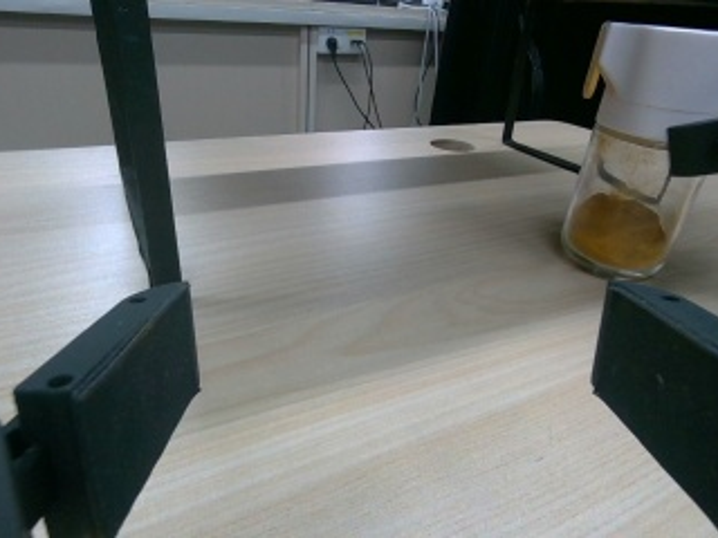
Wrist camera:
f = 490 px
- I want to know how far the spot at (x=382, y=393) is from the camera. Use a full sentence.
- The spot at (x=382, y=393) has a depth from the camera of 179 mm.
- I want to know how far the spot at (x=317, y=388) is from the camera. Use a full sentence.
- The spot at (x=317, y=388) has a depth from the camera of 177 mm.
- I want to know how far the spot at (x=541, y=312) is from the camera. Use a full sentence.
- The spot at (x=541, y=312) has a depth from the camera of 238 mm.
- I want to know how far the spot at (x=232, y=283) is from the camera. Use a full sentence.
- The spot at (x=232, y=283) has a depth from the camera of 235 mm.
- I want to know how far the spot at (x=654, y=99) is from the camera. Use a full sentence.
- The spot at (x=654, y=99) has a depth from the camera of 196 mm.
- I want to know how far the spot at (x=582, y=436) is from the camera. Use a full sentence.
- The spot at (x=582, y=436) has a depth from the camera of 168 mm.
